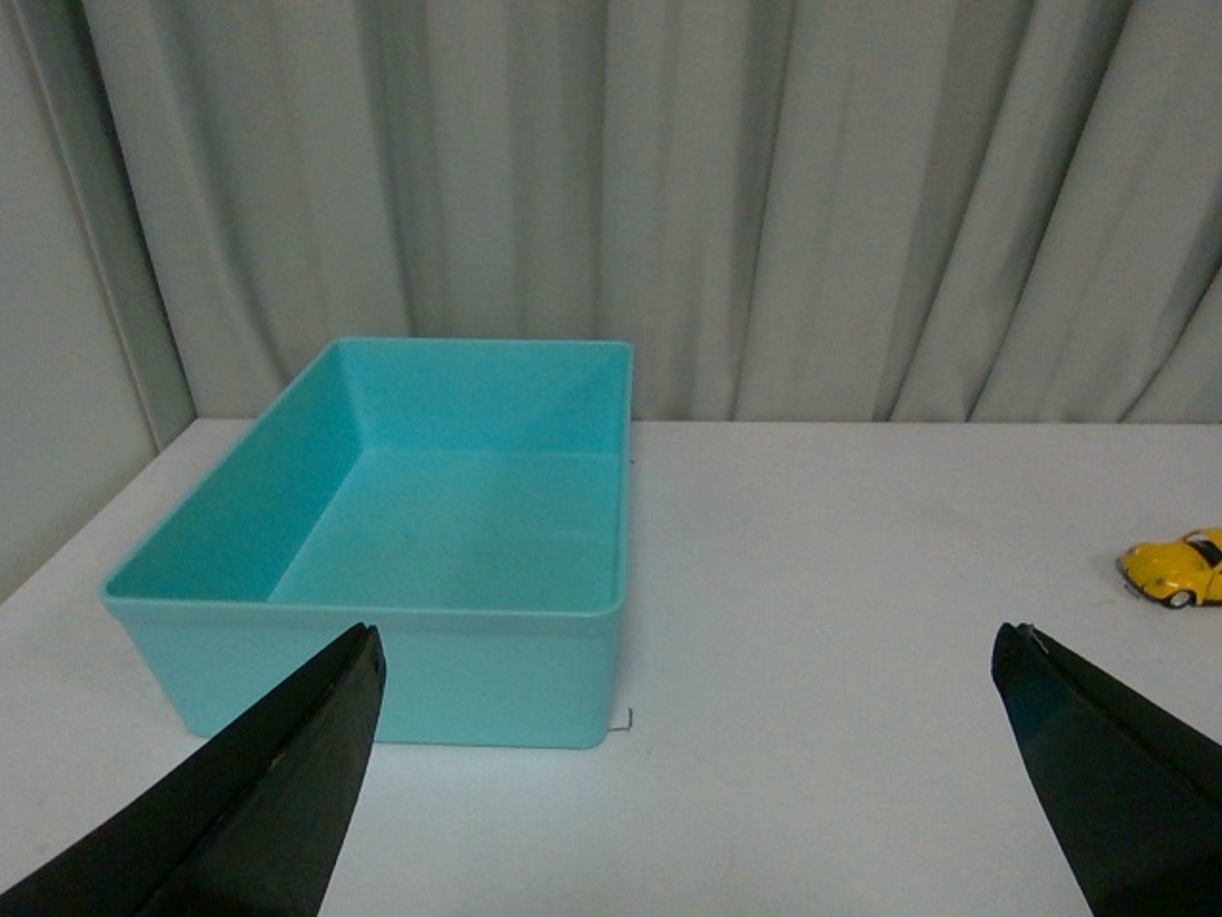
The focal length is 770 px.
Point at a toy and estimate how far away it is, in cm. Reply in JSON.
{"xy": [1177, 568], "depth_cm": 47.4}
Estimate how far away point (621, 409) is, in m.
0.534
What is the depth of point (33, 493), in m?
0.519
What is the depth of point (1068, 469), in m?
0.679
